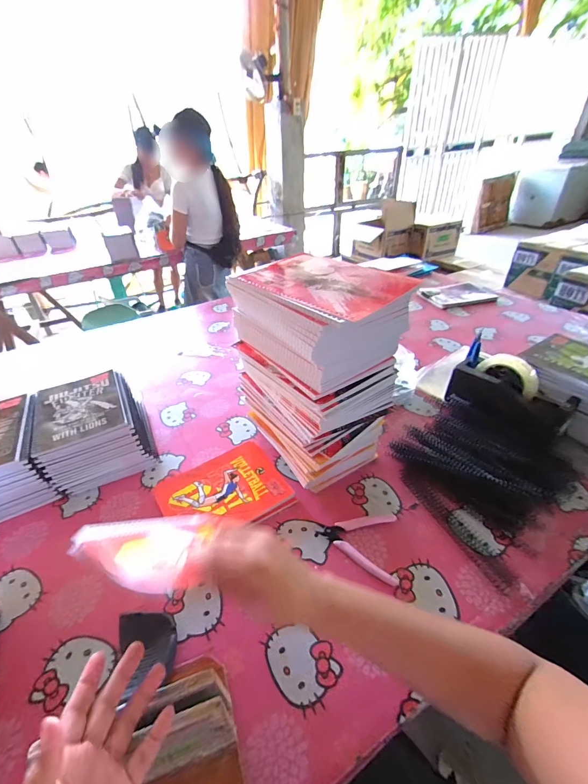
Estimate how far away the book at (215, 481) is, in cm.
57.1
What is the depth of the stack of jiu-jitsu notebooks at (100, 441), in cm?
65.5
